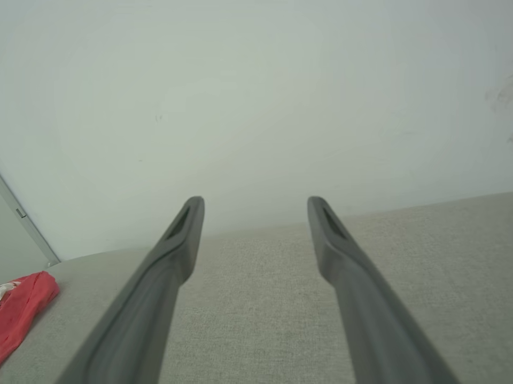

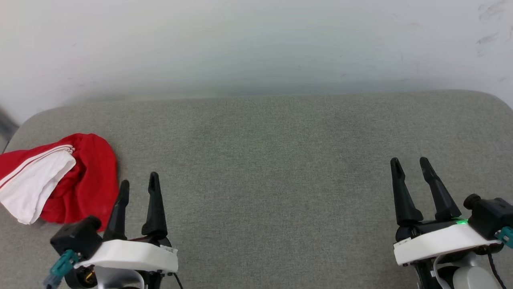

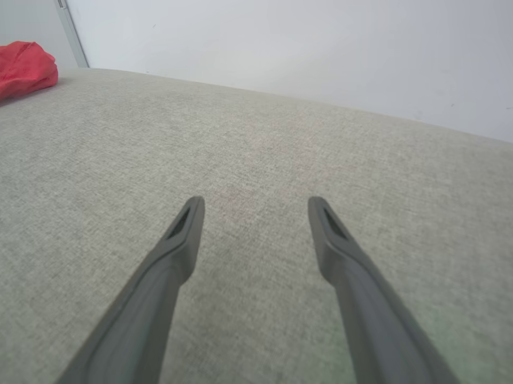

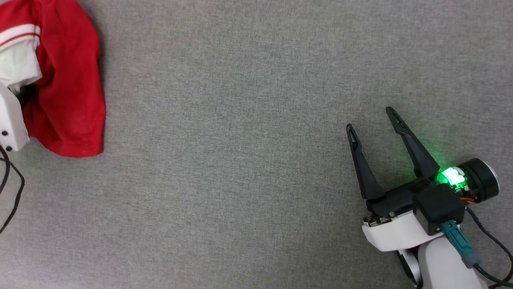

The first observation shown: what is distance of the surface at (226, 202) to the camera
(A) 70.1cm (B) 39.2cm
A
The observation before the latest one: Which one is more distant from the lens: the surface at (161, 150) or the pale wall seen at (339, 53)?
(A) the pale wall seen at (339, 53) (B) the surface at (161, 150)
A
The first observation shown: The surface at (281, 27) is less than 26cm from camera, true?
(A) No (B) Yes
A
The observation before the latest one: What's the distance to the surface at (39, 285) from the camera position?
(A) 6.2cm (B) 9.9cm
B
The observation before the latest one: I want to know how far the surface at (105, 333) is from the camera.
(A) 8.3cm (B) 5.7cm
B
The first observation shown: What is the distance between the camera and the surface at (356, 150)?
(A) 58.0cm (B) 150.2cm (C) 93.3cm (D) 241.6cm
A
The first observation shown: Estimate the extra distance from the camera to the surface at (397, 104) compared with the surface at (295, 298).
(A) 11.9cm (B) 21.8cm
B
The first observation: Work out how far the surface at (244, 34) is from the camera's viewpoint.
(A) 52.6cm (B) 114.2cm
A
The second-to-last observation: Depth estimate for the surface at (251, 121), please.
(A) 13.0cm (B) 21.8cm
B
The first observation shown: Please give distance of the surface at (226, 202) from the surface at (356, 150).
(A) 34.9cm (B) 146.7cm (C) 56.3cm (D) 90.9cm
A
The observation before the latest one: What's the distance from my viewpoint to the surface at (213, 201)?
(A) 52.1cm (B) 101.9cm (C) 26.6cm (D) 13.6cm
D
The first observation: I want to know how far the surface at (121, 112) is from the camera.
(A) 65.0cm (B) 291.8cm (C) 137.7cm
A
